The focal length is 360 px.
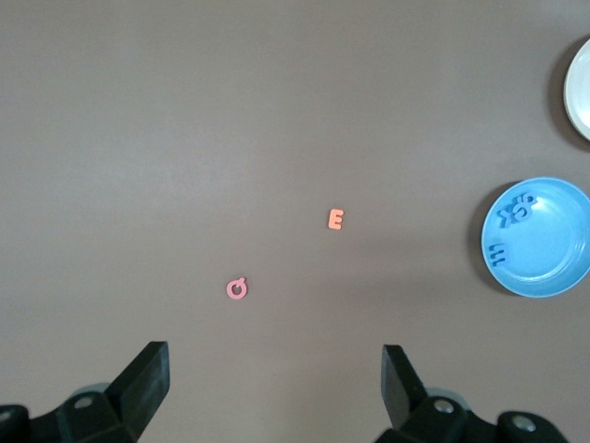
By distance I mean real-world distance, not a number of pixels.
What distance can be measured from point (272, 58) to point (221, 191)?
0.231 meters

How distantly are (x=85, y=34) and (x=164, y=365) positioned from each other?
0.631 meters

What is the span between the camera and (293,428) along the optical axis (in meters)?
0.629

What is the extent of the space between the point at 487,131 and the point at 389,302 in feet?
1.078

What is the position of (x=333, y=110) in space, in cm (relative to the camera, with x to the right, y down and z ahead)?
(6.3, -18.2, 59.3)

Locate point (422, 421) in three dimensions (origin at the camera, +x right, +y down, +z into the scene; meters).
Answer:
(0.035, 0.055, 0.098)

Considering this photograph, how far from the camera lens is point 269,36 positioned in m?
0.584

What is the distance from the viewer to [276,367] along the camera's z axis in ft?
2.037

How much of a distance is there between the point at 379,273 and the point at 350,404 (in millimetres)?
237

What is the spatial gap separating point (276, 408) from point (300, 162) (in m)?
0.426

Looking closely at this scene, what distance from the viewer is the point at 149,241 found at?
605 mm

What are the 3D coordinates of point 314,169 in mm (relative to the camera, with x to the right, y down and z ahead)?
(32, -85, 599)

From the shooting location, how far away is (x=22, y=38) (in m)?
0.582

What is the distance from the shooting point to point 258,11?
581 mm

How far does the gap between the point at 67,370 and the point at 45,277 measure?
16.4cm

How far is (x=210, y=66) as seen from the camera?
1.925 ft

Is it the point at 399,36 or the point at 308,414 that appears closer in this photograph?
the point at 399,36

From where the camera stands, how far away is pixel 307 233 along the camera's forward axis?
0.606 metres

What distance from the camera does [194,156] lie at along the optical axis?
0.597 meters
